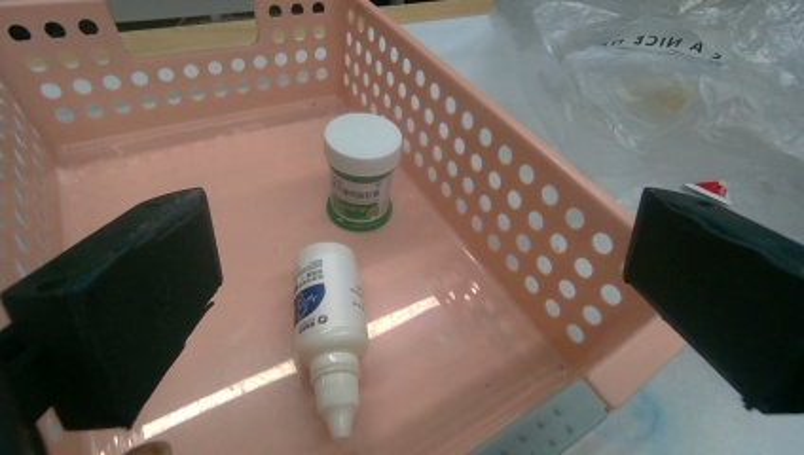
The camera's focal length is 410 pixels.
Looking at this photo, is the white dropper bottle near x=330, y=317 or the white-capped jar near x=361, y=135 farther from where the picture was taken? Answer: The white-capped jar.
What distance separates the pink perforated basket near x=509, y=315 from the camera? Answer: Around 213 mm.
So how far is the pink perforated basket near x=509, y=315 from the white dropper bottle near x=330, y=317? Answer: Around 96 mm.
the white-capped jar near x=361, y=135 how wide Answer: Around 31 mm.
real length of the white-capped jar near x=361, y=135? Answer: Around 64 mm.
